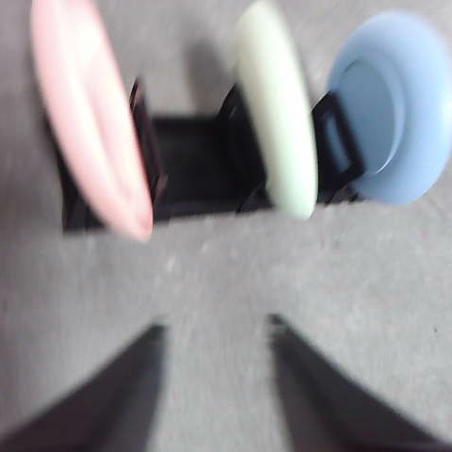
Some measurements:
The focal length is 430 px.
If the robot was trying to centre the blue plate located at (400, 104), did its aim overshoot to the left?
yes

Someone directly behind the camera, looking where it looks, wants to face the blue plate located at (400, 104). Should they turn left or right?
right

